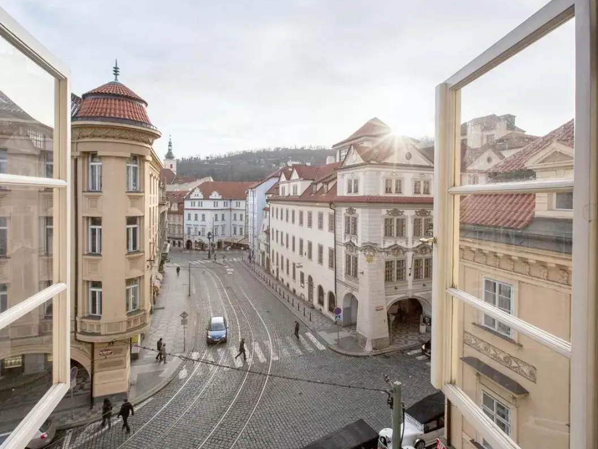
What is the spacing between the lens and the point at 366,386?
49.8ft

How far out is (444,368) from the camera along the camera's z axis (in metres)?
2.84

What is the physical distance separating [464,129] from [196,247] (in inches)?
2506

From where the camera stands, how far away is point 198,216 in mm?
63463

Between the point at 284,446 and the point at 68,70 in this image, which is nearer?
the point at 68,70

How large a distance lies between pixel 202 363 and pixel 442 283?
16.7 meters

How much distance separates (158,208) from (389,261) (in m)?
17.8

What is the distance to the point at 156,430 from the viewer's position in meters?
12.0

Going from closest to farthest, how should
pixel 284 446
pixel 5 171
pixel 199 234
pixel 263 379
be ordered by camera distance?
pixel 5 171 → pixel 284 446 → pixel 263 379 → pixel 199 234

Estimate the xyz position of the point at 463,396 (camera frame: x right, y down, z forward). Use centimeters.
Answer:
(111, 116, 267)

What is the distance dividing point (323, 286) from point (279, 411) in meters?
12.3

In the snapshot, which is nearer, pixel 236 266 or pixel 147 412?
pixel 147 412

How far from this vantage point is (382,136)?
77.9 feet

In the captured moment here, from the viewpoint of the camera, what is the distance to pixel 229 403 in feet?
45.2

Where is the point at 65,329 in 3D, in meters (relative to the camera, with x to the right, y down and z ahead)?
(-1.47, 0.66, 2.49)

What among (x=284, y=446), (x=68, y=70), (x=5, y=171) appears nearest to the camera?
(x=5, y=171)

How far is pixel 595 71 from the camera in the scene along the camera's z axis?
151 centimetres

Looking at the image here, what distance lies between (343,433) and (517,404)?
28.1ft

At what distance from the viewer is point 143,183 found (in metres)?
13.5

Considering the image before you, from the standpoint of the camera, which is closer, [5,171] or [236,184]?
[5,171]

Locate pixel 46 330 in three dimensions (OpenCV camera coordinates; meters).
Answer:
(-1.49, 0.62, 2.35)

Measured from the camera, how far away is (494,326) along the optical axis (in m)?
2.41

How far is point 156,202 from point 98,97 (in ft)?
43.1
